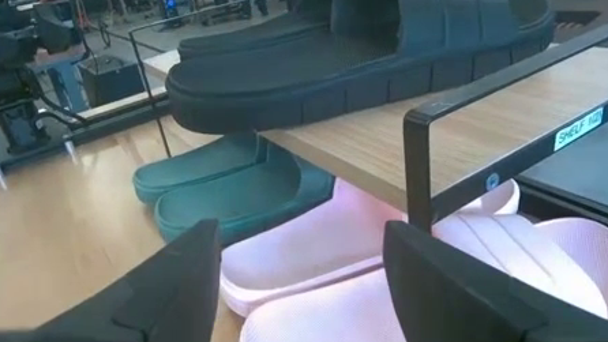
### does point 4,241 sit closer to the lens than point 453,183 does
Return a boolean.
false

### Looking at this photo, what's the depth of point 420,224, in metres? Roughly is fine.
approx. 0.18 m

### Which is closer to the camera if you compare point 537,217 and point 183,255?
point 183,255

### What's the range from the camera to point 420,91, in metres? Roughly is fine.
approx. 0.26 m

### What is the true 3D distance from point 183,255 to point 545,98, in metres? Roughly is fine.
approx. 0.21 m

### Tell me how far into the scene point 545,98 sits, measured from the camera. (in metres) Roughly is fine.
approx. 0.23 m

